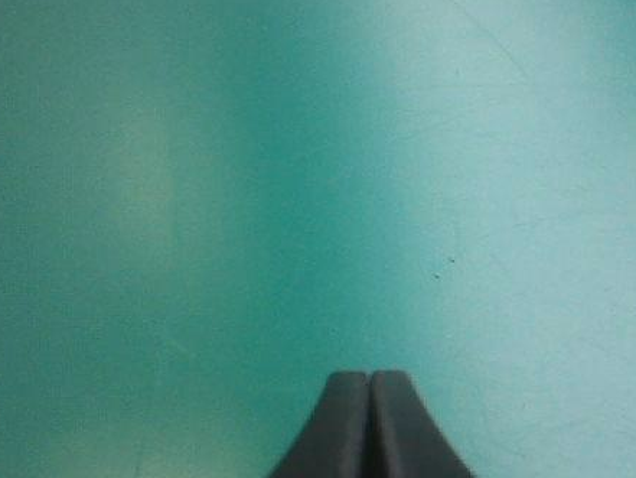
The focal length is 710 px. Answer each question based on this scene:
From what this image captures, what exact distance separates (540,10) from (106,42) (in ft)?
1.000

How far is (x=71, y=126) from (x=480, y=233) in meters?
0.289

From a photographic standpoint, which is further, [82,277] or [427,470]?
[82,277]

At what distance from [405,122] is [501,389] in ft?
0.586

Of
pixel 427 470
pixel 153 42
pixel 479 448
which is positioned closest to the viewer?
pixel 427 470

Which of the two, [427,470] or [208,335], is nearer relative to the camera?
[427,470]

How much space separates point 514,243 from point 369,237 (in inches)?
3.41

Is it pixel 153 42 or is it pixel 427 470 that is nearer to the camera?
pixel 427 470

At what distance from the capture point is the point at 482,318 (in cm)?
40.5

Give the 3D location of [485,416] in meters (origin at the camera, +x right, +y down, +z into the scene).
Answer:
(0.091, 0.097, 0.386)

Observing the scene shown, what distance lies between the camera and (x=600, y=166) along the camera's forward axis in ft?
1.384

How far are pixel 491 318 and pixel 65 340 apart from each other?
0.844 ft

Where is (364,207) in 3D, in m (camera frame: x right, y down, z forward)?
(0.029, -0.020, 0.443)

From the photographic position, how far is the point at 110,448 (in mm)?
421

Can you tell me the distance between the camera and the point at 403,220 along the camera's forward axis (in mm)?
435

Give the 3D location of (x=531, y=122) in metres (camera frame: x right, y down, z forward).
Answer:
(0.134, -0.074, 0.441)

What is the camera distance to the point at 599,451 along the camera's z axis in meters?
0.369

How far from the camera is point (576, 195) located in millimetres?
419

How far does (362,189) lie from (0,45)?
297mm

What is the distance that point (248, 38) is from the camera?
504mm

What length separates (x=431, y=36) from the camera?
1.562ft

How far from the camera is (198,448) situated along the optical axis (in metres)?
0.411

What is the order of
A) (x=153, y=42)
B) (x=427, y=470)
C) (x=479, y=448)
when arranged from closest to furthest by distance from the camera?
(x=427, y=470)
(x=479, y=448)
(x=153, y=42)
